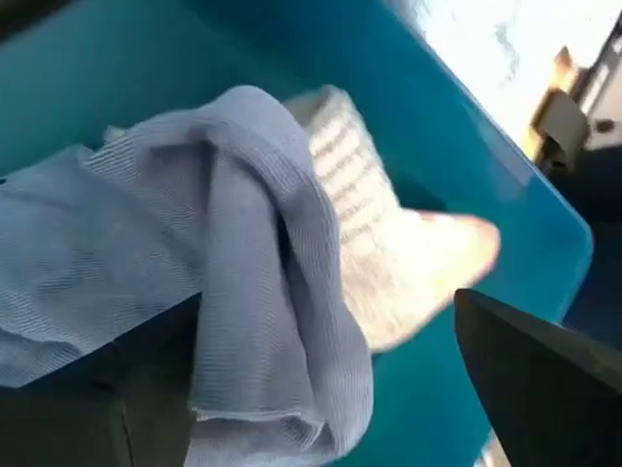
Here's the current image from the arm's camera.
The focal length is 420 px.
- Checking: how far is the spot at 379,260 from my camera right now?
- 14.3 cm
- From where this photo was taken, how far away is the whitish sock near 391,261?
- 14.6 cm
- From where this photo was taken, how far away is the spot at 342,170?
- 12.8 cm
